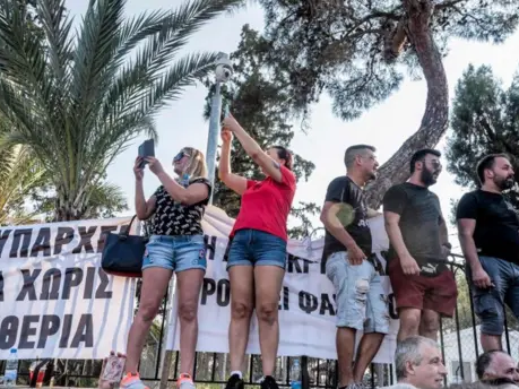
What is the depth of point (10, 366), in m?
4.05
